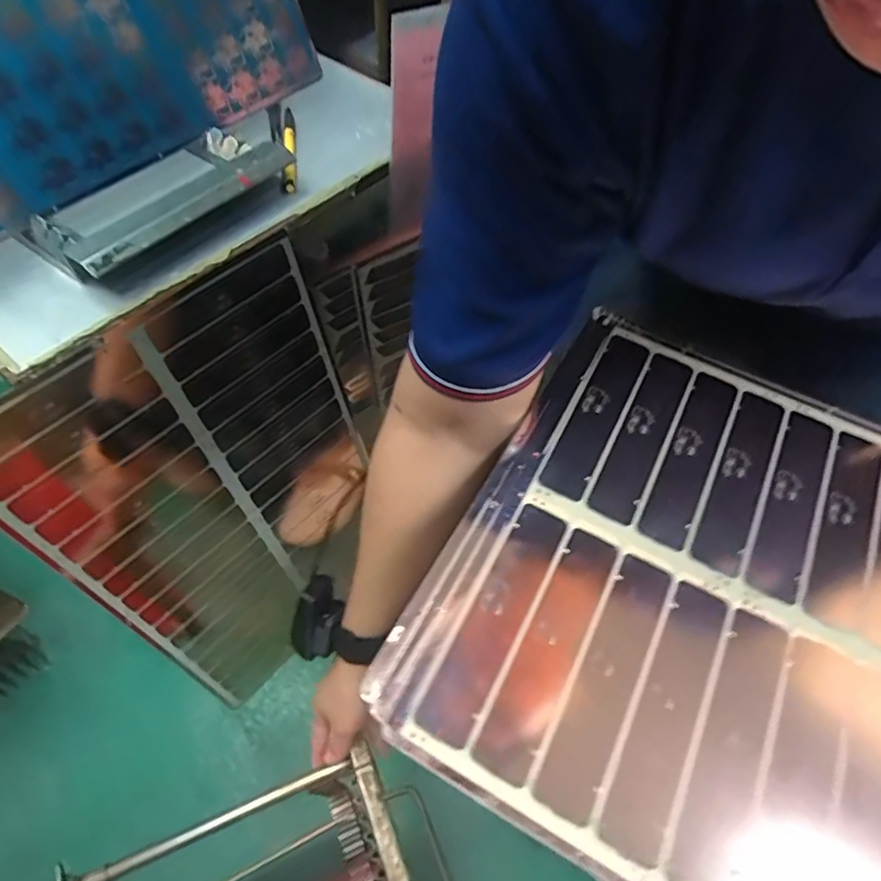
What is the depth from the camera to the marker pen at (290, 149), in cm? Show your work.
Edge pixels: (290, 108), (289, 194)
True size parallel to the image plane ≈ 8.2 cm
Apparent size = √((290 − 289)² + (194 − 108)²) = 86 px
Focal length ≈ 570 px
Distance = focal length × true size ÷ apparent size = 570 × 8.2 ÷ 86 = 54.3 cm
